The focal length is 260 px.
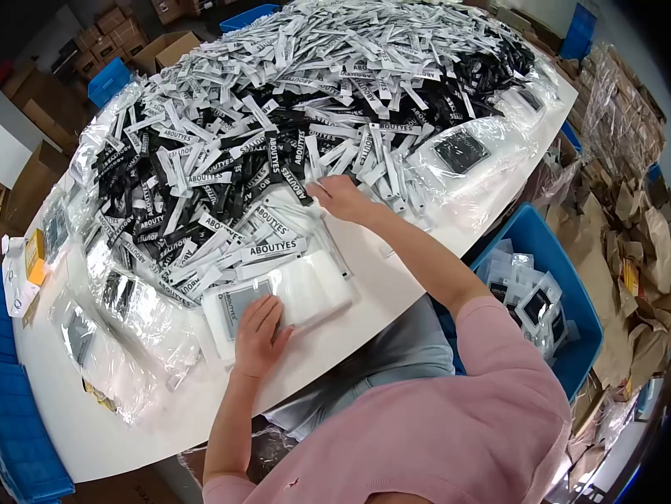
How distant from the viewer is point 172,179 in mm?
476

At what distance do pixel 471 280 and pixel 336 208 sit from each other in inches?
9.27

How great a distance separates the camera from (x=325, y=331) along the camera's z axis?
1.364ft

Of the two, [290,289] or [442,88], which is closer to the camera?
[290,289]

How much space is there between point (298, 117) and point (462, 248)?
0.453 metres

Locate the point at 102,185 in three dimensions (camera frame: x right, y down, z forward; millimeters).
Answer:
(-559, -165, 415)

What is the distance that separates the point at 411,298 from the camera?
17.46 inches

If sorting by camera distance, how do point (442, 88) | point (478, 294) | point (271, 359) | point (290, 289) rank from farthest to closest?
point (442, 88)
point (290, 289)
point (271, 359)
point (478, 294)

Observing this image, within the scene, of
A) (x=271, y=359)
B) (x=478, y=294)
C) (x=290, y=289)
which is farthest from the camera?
(x=290, y=289)

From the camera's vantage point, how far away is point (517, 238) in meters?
0.720

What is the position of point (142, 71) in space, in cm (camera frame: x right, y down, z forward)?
(-176.2, -173.5, 144.8)

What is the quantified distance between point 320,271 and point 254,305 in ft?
0.406

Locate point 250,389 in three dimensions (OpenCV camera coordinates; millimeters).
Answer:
(-130, 219, 349)

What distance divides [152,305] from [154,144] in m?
0.404

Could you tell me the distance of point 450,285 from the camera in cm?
34.7

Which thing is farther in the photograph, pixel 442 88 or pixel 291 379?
pixel 442 88

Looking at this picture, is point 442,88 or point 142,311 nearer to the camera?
point 142,311

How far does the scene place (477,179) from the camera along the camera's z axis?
1.441ft

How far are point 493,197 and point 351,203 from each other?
319mm

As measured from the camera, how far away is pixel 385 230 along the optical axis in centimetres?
39.2

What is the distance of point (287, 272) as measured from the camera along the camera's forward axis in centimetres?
42.7

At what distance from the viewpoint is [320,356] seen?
0.411 m

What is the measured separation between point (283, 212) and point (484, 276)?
63.2 centimetres
